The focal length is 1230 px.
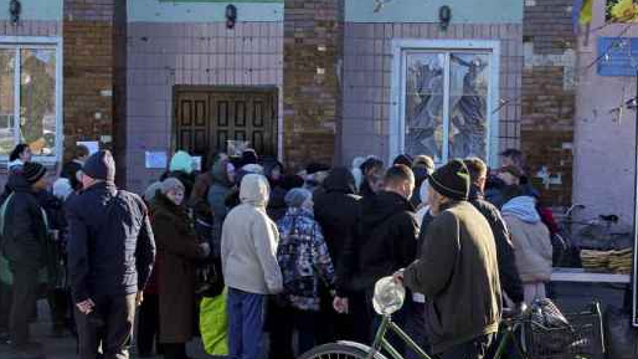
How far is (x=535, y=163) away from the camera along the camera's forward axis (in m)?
16.4

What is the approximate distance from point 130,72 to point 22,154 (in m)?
3.05

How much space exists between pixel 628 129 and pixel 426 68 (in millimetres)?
2953

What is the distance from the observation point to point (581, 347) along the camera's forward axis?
736 cm

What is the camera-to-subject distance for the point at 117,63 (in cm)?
1728

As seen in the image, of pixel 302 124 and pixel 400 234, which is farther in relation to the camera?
pixel 302 124

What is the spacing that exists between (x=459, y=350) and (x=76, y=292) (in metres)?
2.90

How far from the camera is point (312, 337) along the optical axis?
35.7ft

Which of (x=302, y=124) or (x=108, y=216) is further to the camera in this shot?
(x=302, y=124)

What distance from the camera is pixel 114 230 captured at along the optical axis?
8.54 metres

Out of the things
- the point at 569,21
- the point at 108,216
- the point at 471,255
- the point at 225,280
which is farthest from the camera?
the point at 569,21

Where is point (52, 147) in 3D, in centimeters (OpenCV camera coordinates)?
(-384, -47, 1795)

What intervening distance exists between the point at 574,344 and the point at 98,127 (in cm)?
1105

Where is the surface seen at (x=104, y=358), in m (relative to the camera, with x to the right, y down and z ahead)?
(-1.50, 1.25, 8.69)

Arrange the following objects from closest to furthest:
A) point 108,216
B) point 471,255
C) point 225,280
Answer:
point 471,255 < point 108,216 < point 225,280

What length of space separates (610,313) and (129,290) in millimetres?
4245

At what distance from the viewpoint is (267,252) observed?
34.2 ft

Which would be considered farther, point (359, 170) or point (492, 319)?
point (359, 170)

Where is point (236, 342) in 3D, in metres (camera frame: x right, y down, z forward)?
(-0.72, 1.42, 10.76)

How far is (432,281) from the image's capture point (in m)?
6.86

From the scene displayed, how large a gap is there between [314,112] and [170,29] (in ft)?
8.22

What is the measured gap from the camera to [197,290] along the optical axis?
11.2 metres

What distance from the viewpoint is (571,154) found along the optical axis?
16.3 meters
